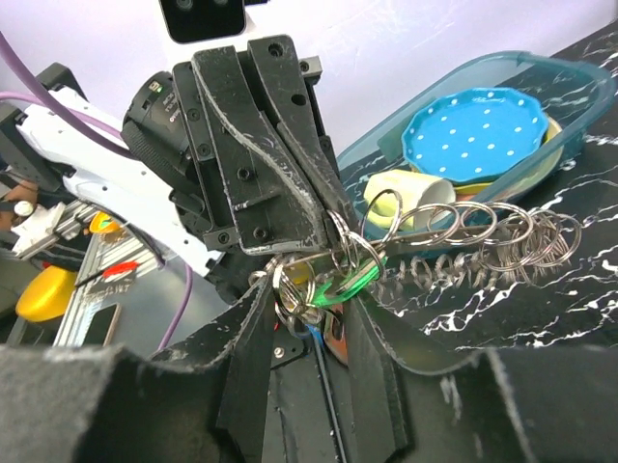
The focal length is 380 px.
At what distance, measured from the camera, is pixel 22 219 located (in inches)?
52.21

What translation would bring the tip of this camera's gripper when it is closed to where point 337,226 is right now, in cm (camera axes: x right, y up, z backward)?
(1.0, 2.2, 2.8)

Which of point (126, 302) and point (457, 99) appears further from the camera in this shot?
point (126, 302)

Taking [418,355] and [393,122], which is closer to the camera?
[418,355]

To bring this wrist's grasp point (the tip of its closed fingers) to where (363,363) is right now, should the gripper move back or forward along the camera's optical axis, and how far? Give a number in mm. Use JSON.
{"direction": "back", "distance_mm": 58}

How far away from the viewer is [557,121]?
55.6cm

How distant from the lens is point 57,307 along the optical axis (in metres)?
2.009

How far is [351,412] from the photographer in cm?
43.1

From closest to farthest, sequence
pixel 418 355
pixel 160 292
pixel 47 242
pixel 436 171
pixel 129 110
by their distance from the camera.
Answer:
pixel 418 355 → pixel 129 110 → pixel 436 171 → pixel 160 292 → pixel 47 242

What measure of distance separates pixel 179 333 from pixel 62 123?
40.2 centimetres

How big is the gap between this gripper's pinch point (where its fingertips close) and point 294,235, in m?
0.020

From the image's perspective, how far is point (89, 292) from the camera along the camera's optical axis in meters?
0.880

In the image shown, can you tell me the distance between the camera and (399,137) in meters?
0.611

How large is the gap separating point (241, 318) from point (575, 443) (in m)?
0.080

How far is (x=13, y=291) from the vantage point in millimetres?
2519

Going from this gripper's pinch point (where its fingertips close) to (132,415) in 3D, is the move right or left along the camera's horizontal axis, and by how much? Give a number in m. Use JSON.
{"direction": "left", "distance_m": 0.017}

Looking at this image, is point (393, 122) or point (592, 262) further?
point (393, 122)

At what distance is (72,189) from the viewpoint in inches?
16.72

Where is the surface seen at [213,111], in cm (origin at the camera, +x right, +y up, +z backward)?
(-4.6, 5.8, -17.6)

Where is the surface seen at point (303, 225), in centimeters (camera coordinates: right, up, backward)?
(-0.3, 0.4, -13.8)

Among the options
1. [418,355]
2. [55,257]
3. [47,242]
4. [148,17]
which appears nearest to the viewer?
[418,355]

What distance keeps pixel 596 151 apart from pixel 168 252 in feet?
2.563

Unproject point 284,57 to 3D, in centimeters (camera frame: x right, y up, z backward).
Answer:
(-1.4, 8.5, -18.0)

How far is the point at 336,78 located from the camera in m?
0.674

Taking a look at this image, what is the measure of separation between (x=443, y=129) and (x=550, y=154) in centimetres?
18.9

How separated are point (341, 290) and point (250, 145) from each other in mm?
68

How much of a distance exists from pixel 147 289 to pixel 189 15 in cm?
69.2
